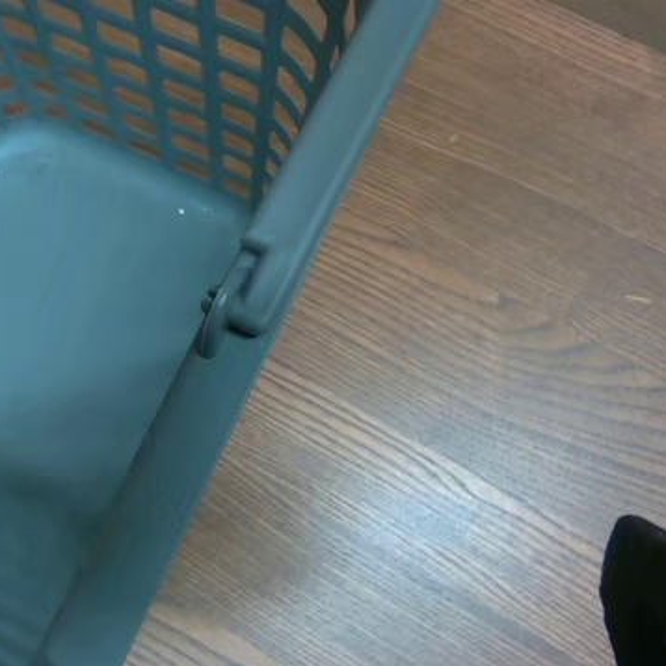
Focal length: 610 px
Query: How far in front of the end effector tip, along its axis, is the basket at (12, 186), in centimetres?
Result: 35.0 centimetres.
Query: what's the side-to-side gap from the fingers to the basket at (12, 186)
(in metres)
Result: Left by 0.186 metres.
